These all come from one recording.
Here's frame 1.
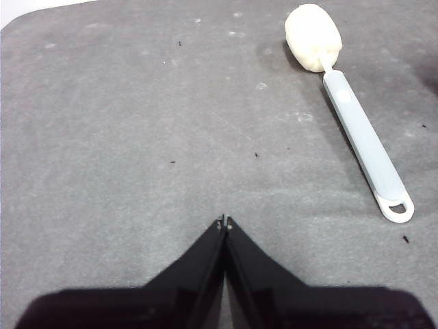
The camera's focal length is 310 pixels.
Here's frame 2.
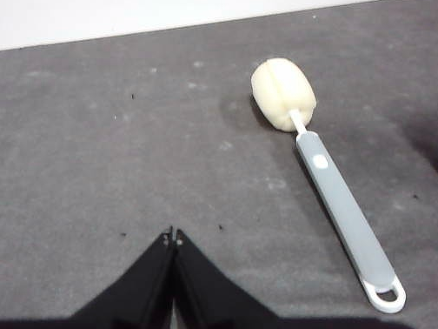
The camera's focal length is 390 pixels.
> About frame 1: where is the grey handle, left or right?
Right
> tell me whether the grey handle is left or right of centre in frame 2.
Right
